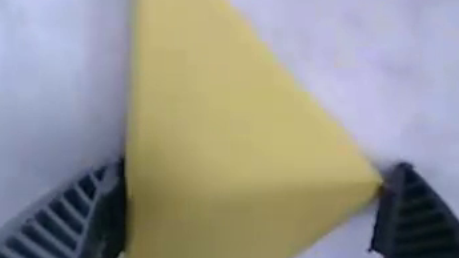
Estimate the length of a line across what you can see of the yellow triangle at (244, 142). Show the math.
Physical span: about 4.2 cm
Edge pixels: (128, 139), (354, 145)
Span in pixels = sqrt((354 - 128)^2 + (145 - 139)^2) = 226 px
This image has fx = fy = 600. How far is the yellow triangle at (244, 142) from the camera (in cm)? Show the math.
Depth = focal length * physical span / span in pixels = 600 * 4.2 / 226 = 11.2 cm
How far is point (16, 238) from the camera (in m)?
0.097
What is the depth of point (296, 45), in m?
0.105
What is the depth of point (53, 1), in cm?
10.1
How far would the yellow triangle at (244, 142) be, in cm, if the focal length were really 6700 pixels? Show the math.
Depth = focal length * physical span / span in pixels = 6700 * 4.2 / 226 = 124.5 cm
